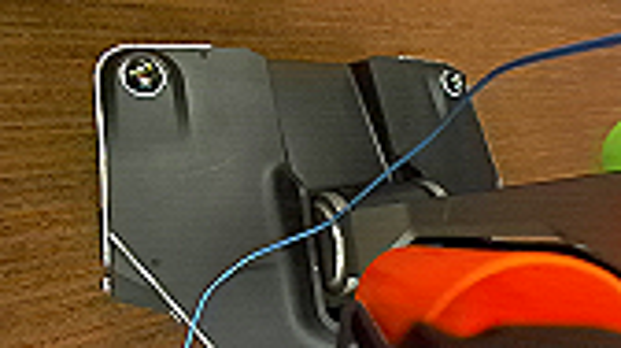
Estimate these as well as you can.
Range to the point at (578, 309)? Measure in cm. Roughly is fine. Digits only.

14

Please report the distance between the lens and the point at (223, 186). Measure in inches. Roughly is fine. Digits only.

17

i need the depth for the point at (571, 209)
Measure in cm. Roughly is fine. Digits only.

18

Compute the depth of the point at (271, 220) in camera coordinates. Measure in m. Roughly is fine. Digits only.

0.44

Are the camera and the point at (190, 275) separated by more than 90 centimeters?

Nope.

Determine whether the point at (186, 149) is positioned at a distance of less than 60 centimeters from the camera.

Yep.

